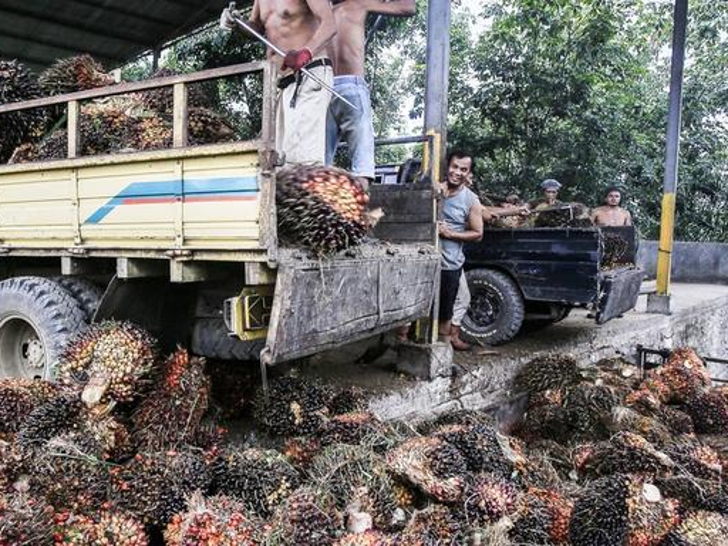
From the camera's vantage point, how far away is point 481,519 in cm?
289

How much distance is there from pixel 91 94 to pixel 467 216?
124 inches

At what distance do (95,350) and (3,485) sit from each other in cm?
98

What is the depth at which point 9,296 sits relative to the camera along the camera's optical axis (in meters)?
4.06

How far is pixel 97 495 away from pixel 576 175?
1159cm

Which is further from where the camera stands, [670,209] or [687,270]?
[687,270]

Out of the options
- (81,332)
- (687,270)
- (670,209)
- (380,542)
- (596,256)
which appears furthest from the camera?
(687,270)

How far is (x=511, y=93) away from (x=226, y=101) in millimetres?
5231

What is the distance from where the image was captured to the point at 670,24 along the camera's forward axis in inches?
618

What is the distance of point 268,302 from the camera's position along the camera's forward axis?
3.35 meters

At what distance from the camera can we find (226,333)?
12.1 ft

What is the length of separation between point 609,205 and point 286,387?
24.1 ft

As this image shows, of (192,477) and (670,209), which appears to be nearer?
(192,477)

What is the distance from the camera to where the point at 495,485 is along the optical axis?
3.05 meters

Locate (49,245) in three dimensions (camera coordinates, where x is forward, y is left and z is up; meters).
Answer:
(3.77, 1.86, 0.16)

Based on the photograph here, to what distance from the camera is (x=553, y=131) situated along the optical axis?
12.6 meters

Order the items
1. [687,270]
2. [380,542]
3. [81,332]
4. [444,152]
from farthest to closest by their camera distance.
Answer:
[687,270]
[444,152]
[81,332]
[380,542]

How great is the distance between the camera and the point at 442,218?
554 cm

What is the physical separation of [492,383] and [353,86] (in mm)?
2656

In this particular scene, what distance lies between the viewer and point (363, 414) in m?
3.61

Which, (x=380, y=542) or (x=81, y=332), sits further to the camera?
(x=81, y=332)

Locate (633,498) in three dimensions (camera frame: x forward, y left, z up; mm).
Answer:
(3313, -1269, -1073)

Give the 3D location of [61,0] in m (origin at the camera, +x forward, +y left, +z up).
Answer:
(11.18, 5.27, 4.75)
